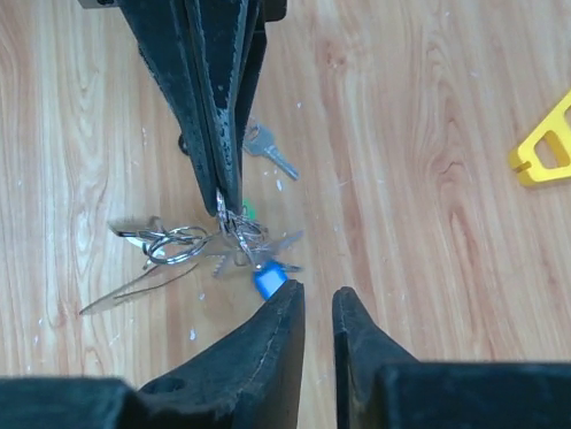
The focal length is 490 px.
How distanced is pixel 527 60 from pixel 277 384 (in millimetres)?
478

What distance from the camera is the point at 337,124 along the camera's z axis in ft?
1.323

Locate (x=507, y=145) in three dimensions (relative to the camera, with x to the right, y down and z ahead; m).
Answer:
(0.203, -0.063, 0.435)

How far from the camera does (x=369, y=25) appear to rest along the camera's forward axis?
0.436m

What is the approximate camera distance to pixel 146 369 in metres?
0.327

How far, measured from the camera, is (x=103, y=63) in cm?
37.7

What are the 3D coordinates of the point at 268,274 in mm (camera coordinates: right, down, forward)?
(-11, 43, 353)

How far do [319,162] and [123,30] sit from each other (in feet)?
0.579

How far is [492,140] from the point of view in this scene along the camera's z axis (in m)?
0.432

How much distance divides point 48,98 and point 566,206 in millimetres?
435

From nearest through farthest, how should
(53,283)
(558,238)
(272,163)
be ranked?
(53,283) → (272,163) → (558,238)

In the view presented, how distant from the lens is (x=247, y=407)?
0.067 meters

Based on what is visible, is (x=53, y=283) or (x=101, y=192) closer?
(x=53, y=283)

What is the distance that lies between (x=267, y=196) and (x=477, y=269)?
0.184 m

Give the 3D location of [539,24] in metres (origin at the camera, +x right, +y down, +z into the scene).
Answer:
(0.258, -0.193, 0.482)

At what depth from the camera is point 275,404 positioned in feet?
0.293

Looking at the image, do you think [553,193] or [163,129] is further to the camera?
[553,193]

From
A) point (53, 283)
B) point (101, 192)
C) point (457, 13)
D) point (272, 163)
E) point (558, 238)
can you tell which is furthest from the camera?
point (457, 13)

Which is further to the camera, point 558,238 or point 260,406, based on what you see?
point 558,238

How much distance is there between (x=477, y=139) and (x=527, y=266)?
12.0 cm

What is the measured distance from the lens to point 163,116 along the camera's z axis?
375mm

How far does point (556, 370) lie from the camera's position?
0.032 m
